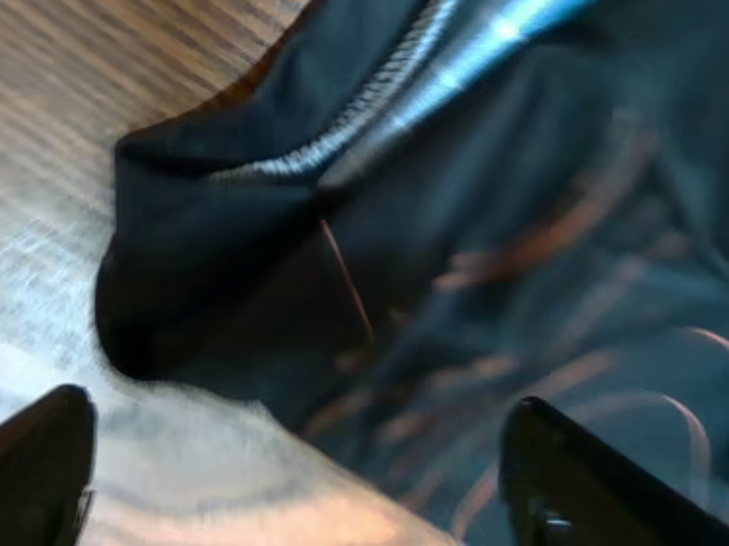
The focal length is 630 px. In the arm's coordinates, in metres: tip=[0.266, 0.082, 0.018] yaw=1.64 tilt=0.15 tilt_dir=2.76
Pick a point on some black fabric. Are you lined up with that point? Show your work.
Black fabric: pixel (626, 241)
Where the gripper would land: (289, 326)
Gap right in the image ≈ 0.065 m
Gap up in the image ≈ 0.017 m
Image right, in the arm's axes = (cos(yaw), sin(yaw)) = (cos(1.64), sin(1.64)) = (-0.069, 0.998)
Image up, in the arm's axes = (-sin(yaw), cos(yaw)) = (-0.998, -0.069)
Move = gap right × image right + gap up × image up = 0.065 × (-0.069, 0.998) + 0.017 × (-0.998, -0.069) = (-0.021, 0.064) m
New position = tip + move = (0.266, 0.082) + (-0.021, 0.064) = (0.245, 0.146) m
Length of the move = √((-0.021)² + 0.064²) = 0.067 m
Lined up (within 0.02 m)? 0.067 ≥ 0.02, so no
